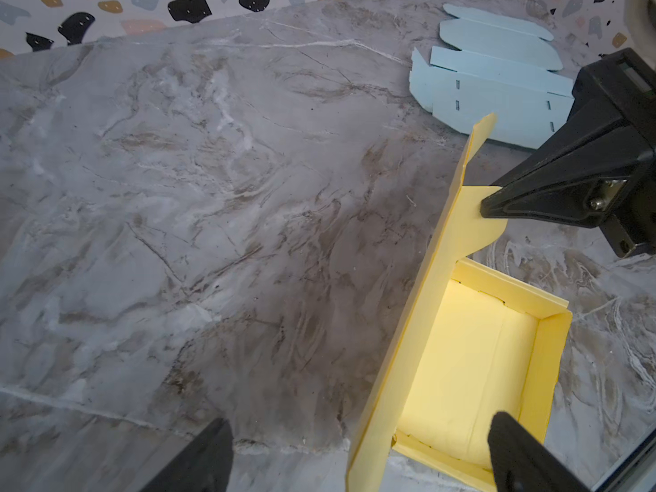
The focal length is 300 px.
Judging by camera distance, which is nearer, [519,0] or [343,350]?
[343,350]

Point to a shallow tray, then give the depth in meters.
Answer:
(460, 361), 0.271 meters

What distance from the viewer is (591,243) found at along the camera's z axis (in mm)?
338

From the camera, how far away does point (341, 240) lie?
33.3cm

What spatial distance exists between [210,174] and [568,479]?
0.380m

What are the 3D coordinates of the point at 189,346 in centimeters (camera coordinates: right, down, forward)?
(-12.2, 8.4, 28.2)

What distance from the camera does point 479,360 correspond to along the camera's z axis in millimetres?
270

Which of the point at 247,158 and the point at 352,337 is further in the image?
the point at 247,158

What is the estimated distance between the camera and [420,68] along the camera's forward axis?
45.2 centimetres

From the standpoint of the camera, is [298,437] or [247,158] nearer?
[298,437]

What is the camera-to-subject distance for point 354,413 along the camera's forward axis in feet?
0.843

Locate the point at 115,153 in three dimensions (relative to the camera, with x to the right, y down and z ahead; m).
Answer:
(-0.237, -0.097, 0.377)

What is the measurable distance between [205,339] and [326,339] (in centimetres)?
10.9

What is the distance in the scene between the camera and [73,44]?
1.580 feet

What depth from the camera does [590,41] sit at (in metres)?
0.572

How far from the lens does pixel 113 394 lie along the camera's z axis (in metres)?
0.265

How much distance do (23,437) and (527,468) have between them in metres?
0.347

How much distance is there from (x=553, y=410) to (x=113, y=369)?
39.6cm
